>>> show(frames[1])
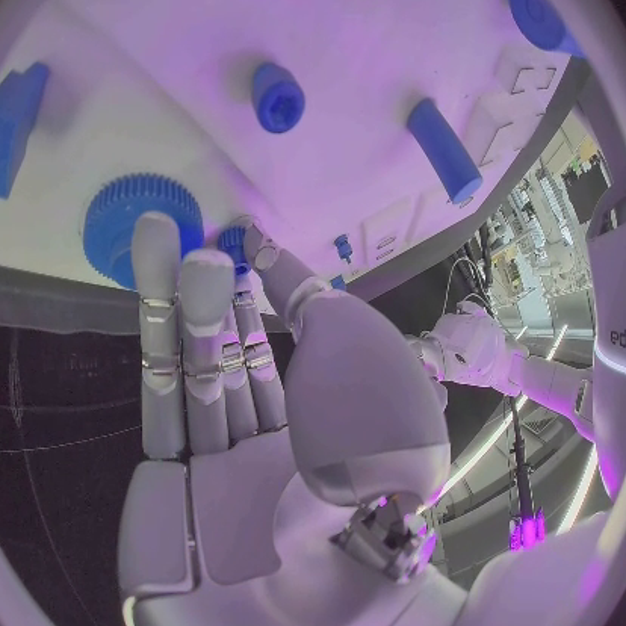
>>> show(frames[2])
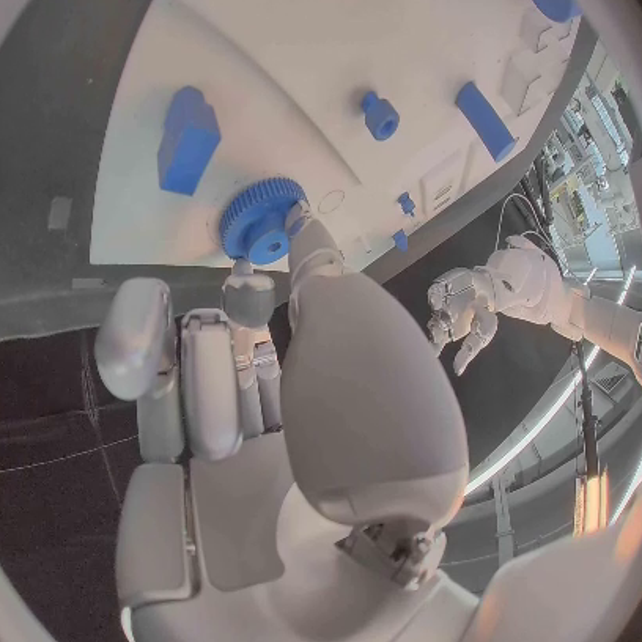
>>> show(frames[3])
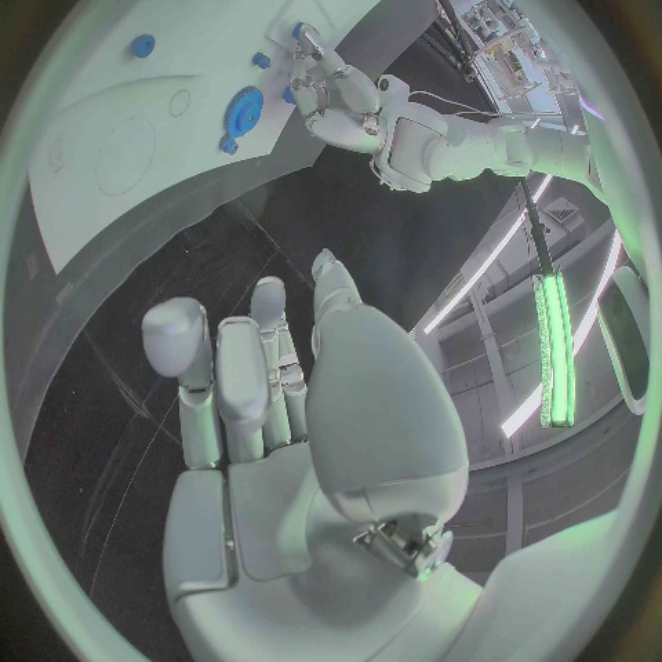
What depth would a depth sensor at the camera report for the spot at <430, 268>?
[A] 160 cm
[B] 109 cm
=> [B] 109 cm
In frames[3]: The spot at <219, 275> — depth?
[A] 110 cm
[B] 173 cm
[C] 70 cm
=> [C] 70 cm
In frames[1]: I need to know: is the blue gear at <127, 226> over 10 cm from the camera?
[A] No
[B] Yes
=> [A] No
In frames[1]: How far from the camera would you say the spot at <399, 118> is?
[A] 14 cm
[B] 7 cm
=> [B] 7 cm
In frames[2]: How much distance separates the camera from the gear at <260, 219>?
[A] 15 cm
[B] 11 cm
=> [B] 11 cm
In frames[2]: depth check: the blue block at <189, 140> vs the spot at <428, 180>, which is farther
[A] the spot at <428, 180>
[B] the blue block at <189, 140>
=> [A] the spot at <428, 180>
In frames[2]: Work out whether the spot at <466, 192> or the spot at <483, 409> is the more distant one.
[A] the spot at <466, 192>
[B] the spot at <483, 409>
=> [B] the spot at <483, 409>
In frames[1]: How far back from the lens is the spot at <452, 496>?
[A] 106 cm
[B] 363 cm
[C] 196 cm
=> [C] 196 cm
